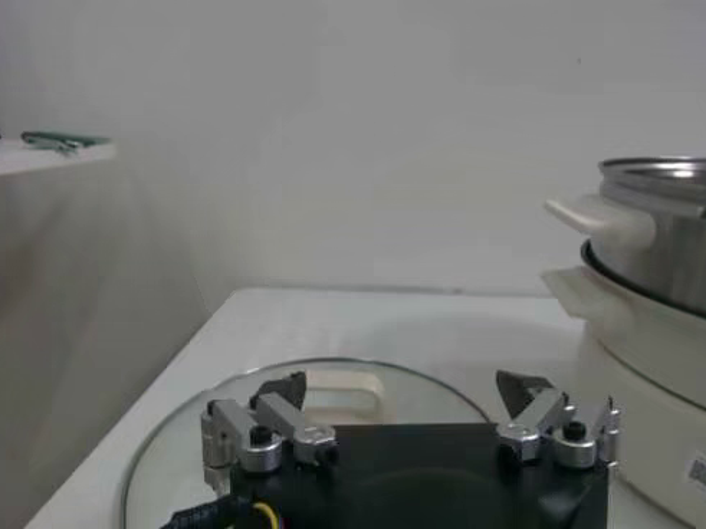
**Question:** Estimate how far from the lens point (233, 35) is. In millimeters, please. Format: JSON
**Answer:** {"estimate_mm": 619}

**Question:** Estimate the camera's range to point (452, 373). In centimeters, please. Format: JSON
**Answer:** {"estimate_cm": 48}

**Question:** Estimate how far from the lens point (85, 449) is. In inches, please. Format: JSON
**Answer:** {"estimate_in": 33}

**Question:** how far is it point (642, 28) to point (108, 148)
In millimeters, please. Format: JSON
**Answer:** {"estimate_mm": 660}

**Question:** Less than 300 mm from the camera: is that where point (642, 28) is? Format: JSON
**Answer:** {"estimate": false}

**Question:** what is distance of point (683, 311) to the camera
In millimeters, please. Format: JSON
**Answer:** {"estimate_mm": 258}

